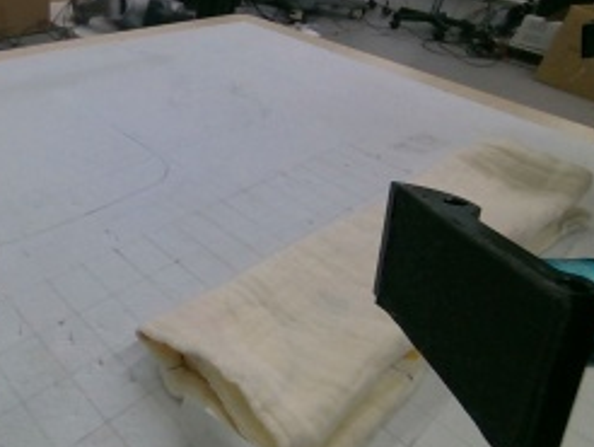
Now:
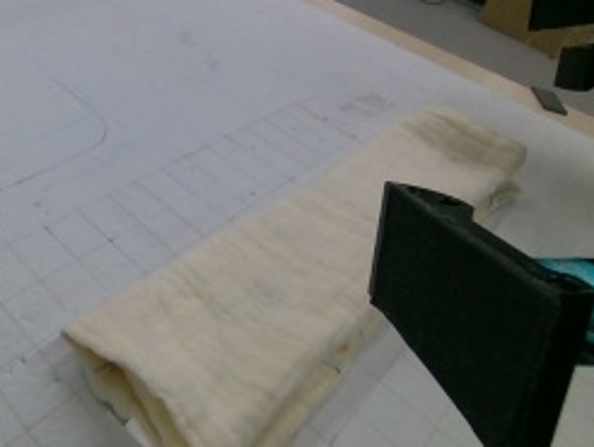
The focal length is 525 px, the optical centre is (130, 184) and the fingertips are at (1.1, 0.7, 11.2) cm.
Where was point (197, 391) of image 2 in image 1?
[269, 384]
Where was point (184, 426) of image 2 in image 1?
[259, 409]
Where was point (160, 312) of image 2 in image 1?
[229, 318]
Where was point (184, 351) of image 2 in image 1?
[254, 353]
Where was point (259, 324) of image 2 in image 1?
[326, 329]
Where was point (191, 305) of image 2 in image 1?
[258, 313]
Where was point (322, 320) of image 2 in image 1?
[388, 324]
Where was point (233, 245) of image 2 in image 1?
[295, 260]
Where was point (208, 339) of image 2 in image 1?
[277, 342]
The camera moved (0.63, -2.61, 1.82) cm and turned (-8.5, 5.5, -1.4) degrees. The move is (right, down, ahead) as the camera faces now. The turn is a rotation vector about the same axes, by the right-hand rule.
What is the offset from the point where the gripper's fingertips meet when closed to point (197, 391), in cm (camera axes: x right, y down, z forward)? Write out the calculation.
In image 1: (269, 384)
Lens distortion: small
With the camera's turn undone = (269, 384) rotated by (8.5, -5.5, 1.4) degrees = (208, 298)
Parallax in y = 298 − 391 = -93 px
Pixels from centre = 298 − 184 = 114 px
Depth = (focal length × move down − pixels from centre × move ahead) ÷ parallax = (525 × (-2.61) − 114 × 1.82) ÷ (-93) = (-1370.25 − 207.48) ÷ (-93) = -1577.73 ÷ (-93) = 17.0 cm
Right of the camera = (x − centre x) × depth ÷ focal length = (197 − 130) × 17.0 ÷ 525 = 2.2 cm
Down from the camera = (y − centre y) × depth ÷ focal length = (391 − 184) × 17.0 ÷ 525 = 6.7 cm
From the fingertips = (right, down, depth) − fingertips = (2.2, 6.7, 17.0) − (1.1, 0.7, 11.2) = (1.1, 6.0, 5.8) cm
Between the fingers? no
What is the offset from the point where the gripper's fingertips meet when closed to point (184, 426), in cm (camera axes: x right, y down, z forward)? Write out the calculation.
In image 1: (259, 409)
Lens distortion: small
With the camera's turn undone = (259, 409) rotated by (8.5, -5.5, 1.4) degrees = (197, 321)
Parallax in y = 321 − 426 = -105 px
Pixels from centre = 321 − 184 = 137 px
Depth = (focal length × move down − pixels from centre × move ahead) ÷ parallax = (525 × (-2.61) − 137 × 1.82) ÷ (-105) = (-1370.25 − 249.34) ÷ (-105) = -1619.59 ÷ (-105) = 15.4 cm
Right of the camera = (x − centre x) × depth ÷ focal length = (184 − 130) × 15.4 ÷ 525 = 1.6 cm
Down from the camera = (y − centre y) × depth ÷ focal length = (426 − 184) × 15.4 ÷ 525 = 7.1 cm
From the fingertips = (right, down, depth) − fingertips = (1.6, 7.1, 15.4) − (1.1, 0.7, 11.2) = (0.5, 6.4, 4.2) cm
Between the fingers? no
